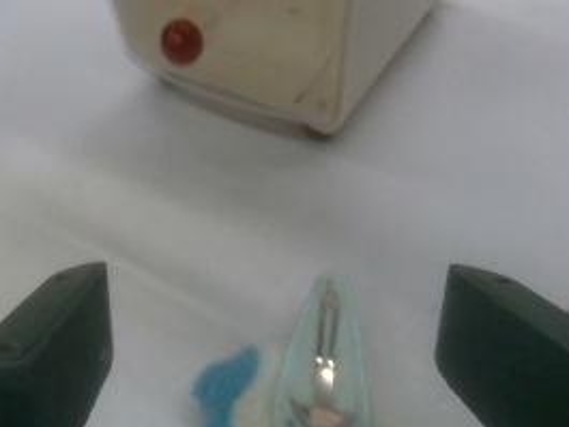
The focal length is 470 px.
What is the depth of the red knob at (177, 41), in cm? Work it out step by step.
Physical size ≈ 1.6 cm
Opposite edges: (162, 41), (202, 41)
Size in the image = 202 − 162 = 40 px
Distance = focal length × physical size / size in the image = 470 × 1.6 / 40 = 18.8 cm
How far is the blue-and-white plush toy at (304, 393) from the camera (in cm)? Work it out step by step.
Physical size ≈ 6.1 cm
Opposite edges: (194, 393), (368, 393)
Size in the image = 368 − 194 = 174 px
Distance = focal length × physical size / size in the image = 470 × 6.1 / 174 = 16.5 cm
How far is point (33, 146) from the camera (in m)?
0.246
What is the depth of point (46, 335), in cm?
7.0
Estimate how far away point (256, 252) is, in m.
0.197
